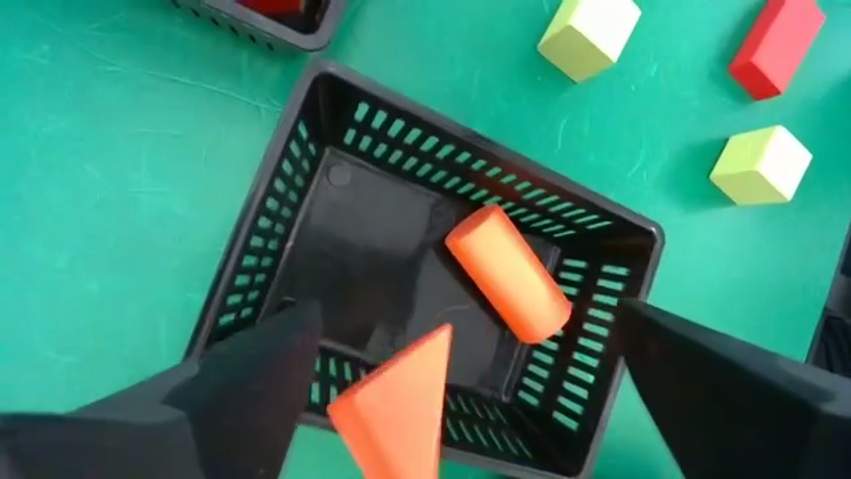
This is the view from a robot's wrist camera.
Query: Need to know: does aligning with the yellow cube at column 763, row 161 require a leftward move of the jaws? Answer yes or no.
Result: No.
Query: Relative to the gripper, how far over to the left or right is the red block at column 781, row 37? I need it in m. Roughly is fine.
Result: Around 0.21 meters to the right.
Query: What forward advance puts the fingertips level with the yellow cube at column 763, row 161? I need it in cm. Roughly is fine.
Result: Still 15 centimeters.
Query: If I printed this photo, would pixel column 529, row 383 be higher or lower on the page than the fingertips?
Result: In the photo, pixel column 529, row 383 appears lower than the fingertips.
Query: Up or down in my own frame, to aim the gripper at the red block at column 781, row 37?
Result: Go up.
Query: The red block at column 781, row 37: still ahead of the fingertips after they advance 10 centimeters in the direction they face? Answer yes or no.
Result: Yes.
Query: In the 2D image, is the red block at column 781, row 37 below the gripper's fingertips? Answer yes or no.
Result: No.
